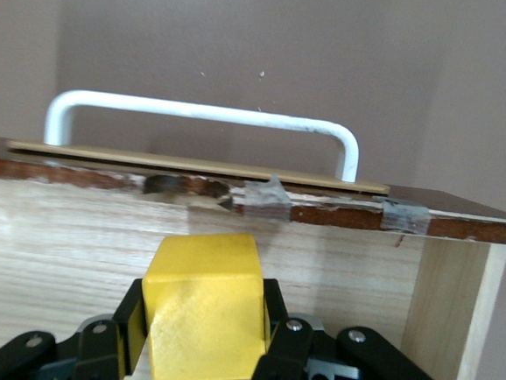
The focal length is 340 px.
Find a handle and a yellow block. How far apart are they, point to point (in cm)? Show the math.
Handle: pixel (200, 114), depth ≈ 17.4 cm
Yellow block: pixel (202, 297), depth ≈ 13.1 cm
Difference in the image plane ≈ 7.8 cm
Depth difference = 17.4 − 13.1 = 4.3 cm
Straight-line distance = √(difference in the image plane² + depth difference²) = √(7.8² + 4.3²) = 8.9 cm
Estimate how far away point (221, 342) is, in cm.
13.3
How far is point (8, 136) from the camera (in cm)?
32.2
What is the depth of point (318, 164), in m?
0.328
